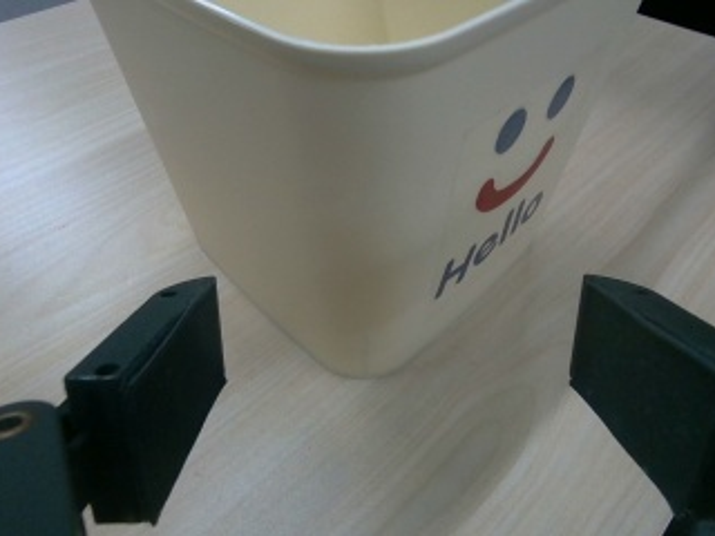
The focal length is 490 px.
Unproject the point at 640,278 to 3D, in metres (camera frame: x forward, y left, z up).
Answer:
(0.238, -0.140, -0.005)

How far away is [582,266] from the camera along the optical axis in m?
0.242

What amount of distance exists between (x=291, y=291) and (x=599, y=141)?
240 millimetres

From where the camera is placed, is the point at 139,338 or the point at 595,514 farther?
the point at 595,514

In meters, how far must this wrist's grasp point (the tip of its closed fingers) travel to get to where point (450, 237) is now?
0.050

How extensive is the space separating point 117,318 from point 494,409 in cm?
17.3

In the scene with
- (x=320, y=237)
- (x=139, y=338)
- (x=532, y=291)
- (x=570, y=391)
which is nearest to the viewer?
(x=139, y=338)

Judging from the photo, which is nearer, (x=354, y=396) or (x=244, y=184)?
(x=244, y=184)

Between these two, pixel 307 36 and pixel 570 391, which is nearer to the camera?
pixel 570 391

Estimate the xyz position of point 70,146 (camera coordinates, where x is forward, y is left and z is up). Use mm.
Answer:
(313, 186, 79)

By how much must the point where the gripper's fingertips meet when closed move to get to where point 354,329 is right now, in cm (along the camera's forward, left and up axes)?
(6.1, 1.1, -1.4)

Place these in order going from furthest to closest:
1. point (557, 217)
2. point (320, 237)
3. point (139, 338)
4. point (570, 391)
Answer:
point (557, 217), point (570, 391), point (320, 237), point (139, 338)

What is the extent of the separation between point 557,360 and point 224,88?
0.562 feet

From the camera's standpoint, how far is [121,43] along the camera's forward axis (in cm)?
16.2

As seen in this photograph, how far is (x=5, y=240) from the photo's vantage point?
25.8cm

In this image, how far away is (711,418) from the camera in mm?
65

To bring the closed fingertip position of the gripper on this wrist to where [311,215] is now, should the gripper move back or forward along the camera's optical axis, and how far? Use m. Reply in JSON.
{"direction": "forward", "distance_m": 0.018}

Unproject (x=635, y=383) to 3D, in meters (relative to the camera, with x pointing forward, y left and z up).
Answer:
(0.080, -0.046, -0.019)

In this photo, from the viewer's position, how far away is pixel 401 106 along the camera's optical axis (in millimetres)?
99

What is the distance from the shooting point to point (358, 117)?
0.325 ft

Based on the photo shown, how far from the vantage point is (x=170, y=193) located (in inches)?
11.09

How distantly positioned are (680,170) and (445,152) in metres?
0.247

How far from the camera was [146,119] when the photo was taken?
19.4 cm

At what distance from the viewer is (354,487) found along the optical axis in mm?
177

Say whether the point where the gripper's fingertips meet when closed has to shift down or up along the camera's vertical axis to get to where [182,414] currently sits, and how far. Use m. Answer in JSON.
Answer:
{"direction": "down", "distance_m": 0.017}

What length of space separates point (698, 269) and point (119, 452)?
27.0 cm

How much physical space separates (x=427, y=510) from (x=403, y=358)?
5.8 centimetres
